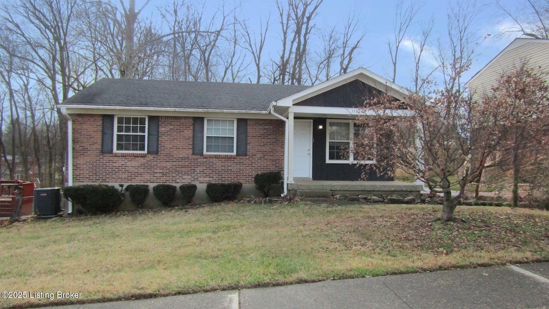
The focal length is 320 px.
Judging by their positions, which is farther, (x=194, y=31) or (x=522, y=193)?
(x=194, y=31)

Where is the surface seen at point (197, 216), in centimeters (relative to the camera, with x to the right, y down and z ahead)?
(-196, 156, 801)

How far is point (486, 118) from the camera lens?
523cm

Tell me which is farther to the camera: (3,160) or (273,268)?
(3,160)

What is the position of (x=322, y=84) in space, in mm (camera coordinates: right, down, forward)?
(1456, -2124, 9625)

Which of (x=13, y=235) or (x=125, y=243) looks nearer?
(x=125, y=243)

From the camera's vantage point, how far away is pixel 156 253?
5.09 metres

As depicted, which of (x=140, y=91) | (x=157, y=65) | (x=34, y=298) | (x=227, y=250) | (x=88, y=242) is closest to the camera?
(x=34, y=298)

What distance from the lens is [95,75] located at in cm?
2077

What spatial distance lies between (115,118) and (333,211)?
749 cm

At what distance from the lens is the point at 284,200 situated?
368 inches

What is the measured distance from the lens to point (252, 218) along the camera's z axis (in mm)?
7383

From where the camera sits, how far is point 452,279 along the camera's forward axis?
3947 millimetres

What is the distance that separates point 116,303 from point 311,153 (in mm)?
8261

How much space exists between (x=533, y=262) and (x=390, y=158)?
2678mm

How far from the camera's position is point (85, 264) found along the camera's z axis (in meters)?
4.75

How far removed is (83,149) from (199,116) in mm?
3797

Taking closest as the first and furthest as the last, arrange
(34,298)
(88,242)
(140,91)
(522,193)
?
(34,298) → (88,242) → (522,193) → (140,91)

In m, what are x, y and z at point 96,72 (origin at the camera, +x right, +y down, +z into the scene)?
(-11.69, -5.40, 20.80)

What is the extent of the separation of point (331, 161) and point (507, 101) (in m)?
6.21

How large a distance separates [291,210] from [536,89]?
5.46m

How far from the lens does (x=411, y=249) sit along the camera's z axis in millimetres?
5008

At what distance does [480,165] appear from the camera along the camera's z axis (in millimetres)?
5590
